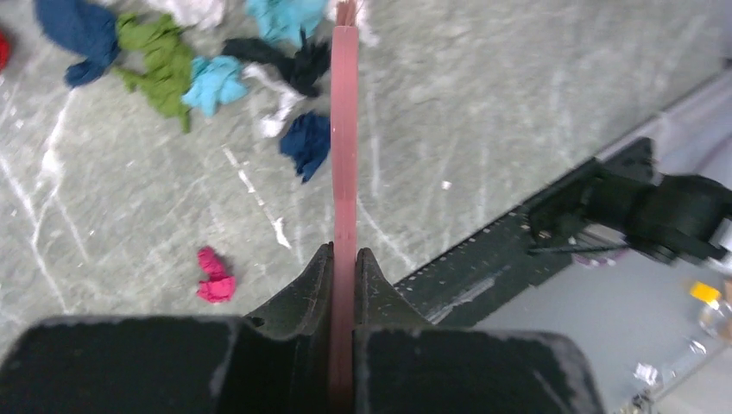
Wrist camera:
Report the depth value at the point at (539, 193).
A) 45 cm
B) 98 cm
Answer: A) 45 cm
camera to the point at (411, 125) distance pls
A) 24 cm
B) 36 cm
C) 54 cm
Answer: B) 36 cm
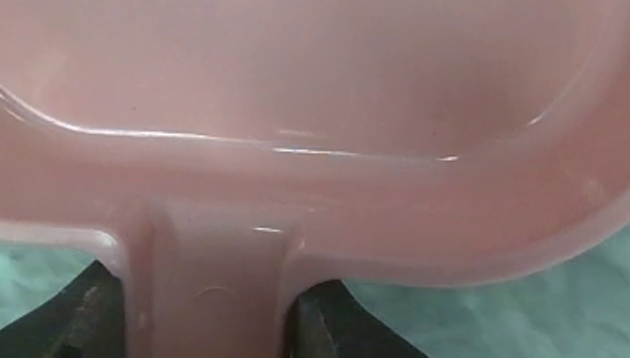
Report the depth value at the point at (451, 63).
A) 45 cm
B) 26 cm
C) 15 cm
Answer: C) 15 cm
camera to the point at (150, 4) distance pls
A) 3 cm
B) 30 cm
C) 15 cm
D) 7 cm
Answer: C) 15 cm
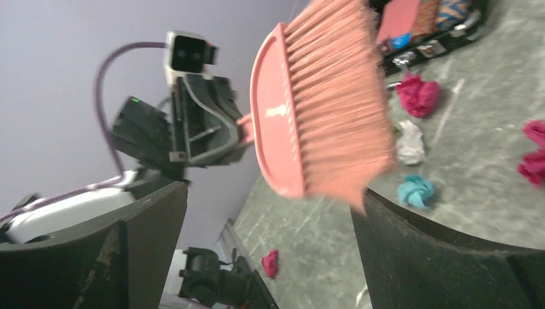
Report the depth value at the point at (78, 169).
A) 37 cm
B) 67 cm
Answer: B) 67 cm
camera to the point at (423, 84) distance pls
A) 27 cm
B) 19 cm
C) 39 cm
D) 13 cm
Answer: C) 39 cm
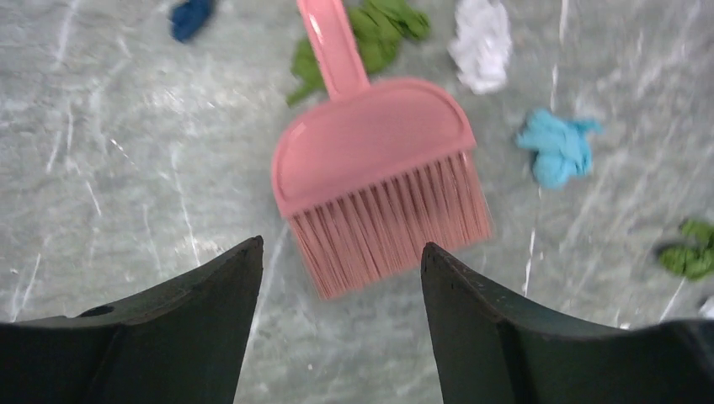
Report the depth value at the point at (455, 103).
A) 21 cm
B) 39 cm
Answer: A) 21 cm
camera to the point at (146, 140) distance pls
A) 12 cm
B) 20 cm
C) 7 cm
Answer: B) 20 cm
